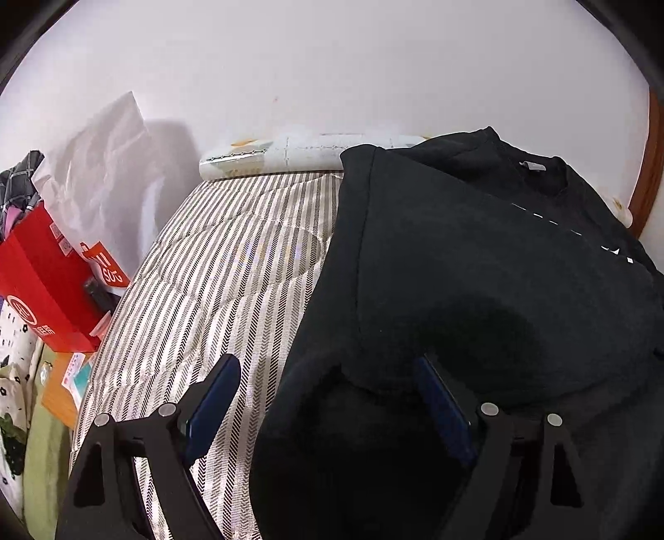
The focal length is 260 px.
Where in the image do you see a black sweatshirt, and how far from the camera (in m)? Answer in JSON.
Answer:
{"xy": [477, 270], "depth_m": 0.137}

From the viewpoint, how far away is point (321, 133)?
0.934 ft

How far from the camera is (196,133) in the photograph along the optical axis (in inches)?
11.04

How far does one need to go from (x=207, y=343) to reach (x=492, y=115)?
16.87 inches

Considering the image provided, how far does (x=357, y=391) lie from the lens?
0.105 m

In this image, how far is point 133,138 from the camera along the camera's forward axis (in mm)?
210

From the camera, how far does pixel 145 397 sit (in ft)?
0.383

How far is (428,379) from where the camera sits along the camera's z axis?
3.67 inches

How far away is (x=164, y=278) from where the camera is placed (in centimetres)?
18.3

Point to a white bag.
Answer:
[100, 175]

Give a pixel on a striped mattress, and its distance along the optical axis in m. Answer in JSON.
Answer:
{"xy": [216, 283], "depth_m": 0.176}

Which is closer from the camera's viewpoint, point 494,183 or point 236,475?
point 236,475

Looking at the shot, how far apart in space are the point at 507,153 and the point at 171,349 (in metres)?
0.406

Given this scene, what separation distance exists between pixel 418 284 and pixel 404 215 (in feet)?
0.219

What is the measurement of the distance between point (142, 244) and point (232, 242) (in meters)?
0.195

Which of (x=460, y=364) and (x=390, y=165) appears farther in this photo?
(x=390, y=165)

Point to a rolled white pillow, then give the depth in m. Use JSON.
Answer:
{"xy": [282, 154], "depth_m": 0.269}

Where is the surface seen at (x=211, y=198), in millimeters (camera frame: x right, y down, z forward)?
(-137, -106, 266)

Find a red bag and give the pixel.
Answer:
[46,274]

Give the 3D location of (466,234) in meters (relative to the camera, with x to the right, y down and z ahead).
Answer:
(0.098, -0.039, 0.160)

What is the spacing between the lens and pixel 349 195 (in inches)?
7.73

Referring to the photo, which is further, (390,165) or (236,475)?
(390,165)
